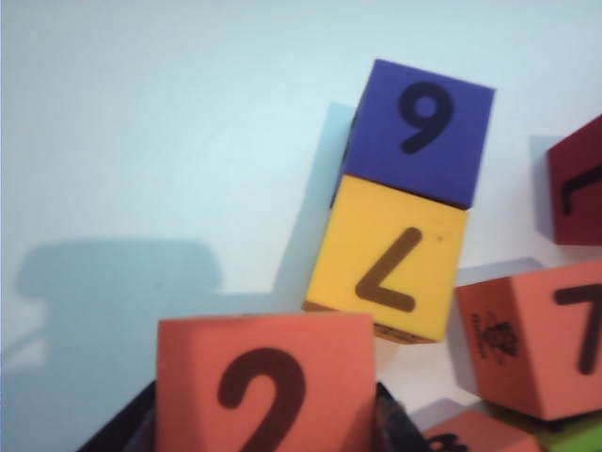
The real-world width of the purple block at (417, 136) is close to 2.0 inches.
Seen from the camera, the orange block at (283, 383) lies at a depth of 3.6 inches.
